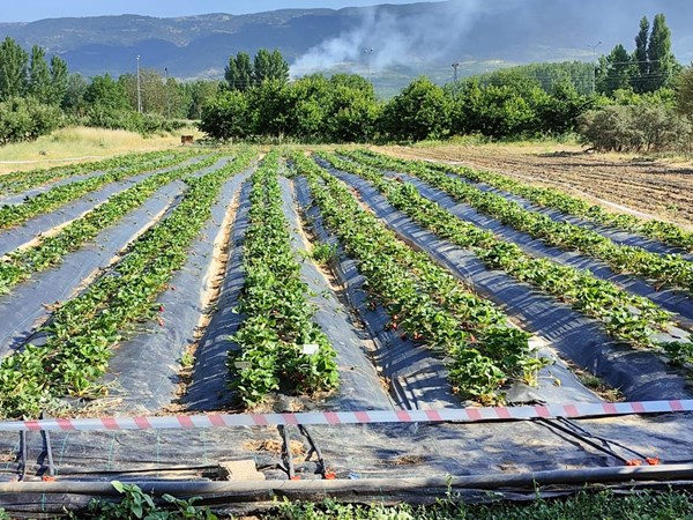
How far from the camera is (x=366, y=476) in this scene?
4740 millimetres

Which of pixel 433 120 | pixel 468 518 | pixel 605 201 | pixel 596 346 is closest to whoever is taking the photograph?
pixel 468 518

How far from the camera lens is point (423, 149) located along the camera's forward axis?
5526cm

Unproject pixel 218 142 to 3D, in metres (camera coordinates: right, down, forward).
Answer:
(-11.24, -10.29, 63.85)

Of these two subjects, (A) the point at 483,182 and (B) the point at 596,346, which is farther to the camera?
(A) the point at 483,182

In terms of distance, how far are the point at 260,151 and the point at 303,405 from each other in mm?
47890

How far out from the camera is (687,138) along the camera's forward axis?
135ft

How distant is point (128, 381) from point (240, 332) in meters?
1.25

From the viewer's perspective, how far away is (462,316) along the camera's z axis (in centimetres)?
895

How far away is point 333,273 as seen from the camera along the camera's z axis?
43.4 feet

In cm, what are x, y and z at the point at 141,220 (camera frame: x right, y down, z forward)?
(-523, -102, 1836)

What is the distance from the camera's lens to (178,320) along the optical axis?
9397mm

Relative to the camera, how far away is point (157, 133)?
77.8 m

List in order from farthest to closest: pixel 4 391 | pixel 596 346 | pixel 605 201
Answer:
pixel 605 201, pixel 596 346, pixel 4 391

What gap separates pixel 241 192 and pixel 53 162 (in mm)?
17587

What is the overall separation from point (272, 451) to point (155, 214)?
15.7 metres

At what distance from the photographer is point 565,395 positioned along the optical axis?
6.96 meters

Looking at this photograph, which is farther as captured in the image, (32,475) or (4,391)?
(4,391)

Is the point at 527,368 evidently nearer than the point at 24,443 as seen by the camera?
No

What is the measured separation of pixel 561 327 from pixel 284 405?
14.1 ft

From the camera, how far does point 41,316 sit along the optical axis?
31.9 feet

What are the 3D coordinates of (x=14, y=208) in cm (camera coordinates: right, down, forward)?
(-775, -120, 1651)

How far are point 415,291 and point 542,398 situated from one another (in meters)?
3.21
